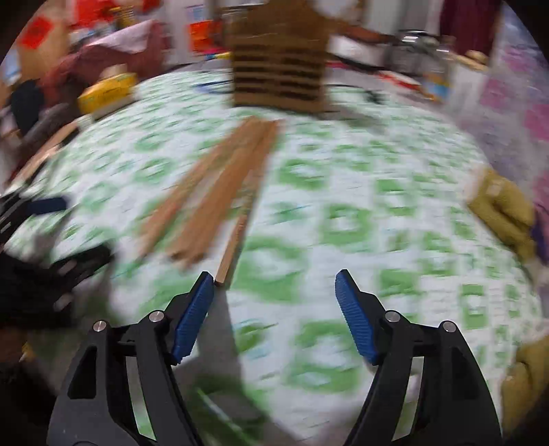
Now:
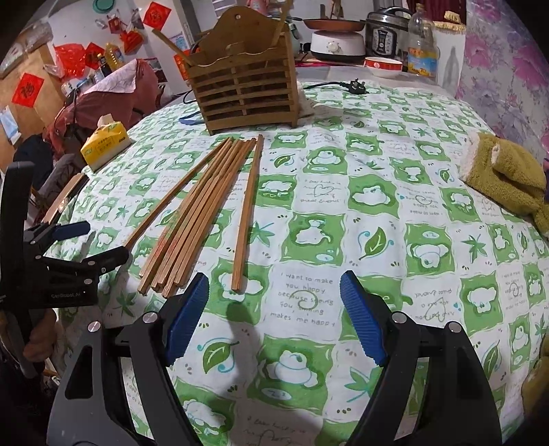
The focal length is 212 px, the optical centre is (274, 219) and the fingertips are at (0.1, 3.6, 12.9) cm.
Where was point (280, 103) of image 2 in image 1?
[310, 93]
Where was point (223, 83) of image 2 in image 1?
[262, 58]
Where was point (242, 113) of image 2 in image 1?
[272, 92]
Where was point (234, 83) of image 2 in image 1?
[273, 61]
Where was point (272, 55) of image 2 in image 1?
[315, 45]
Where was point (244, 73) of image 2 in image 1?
[285, 54]
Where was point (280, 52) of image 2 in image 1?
[321, 45]
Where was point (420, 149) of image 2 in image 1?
[431, 167]
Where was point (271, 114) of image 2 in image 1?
[300, 101]
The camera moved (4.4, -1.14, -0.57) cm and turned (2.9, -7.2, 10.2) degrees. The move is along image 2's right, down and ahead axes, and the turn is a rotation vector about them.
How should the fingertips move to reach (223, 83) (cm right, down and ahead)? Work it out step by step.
Match in image 1: (262, 58)
Lens distortion: large, but it mostly cancels out here
Without the rotation = (262, 58) rotated by (-2.9, 7.2, -10.2) degrees = (262, 77)
Parallax in x = 262 - 223 = 39 px
Pixels from centre = 262 - 274 = -12 px
Depth = (focal length * move right - pixels from centre * move ahead) / parallax = (212 * 4.4 - (-12) * (-0.57)) / 39 = (932.8 - 6.84) / 39 = 925.96 / 39 = 23.7 cm
Right of the camera ~ -7.0 cm
Down from the camera ~ -18.5 cm
Offset = (right, down, depth) - fingertips = (-7.0, -18.5, 23.7) - (0.1, 3.6, 12.9) = (-7.1, -22.1, 10.8) cm
Between the fingers? no
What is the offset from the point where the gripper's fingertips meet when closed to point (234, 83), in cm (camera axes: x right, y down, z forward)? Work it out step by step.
Match in image 1: (273, 61)
Lens distortion: large, but it mostly cancels out here
Without the rotation = (273, 61) rotated by (-2.9, 7.2, -10.2) degrees = (273, 77)
Parallax in x = 273 - 234 = 39 px
Pixels from centre = 273 - 274 = -1 px
Depth = (focal length * move right - pixels from centre * move ahead) / parallax = (212 * 4.4 - (-1) * (-0.57)) / 39 = (932.8 - 0.57) / 39 = 932.23 / 39 = 23.9 cm
Right of the camera ~ -5.4 cm
Down from the camera ~ -18.5 cm
Offset = (right, down, depth) - fingertips = (-5.4, -18.5, 23.9) - (0.1, 3.6, 12.9) = (-5.5, -22.1, 11.0) cm
Between the fingers? no
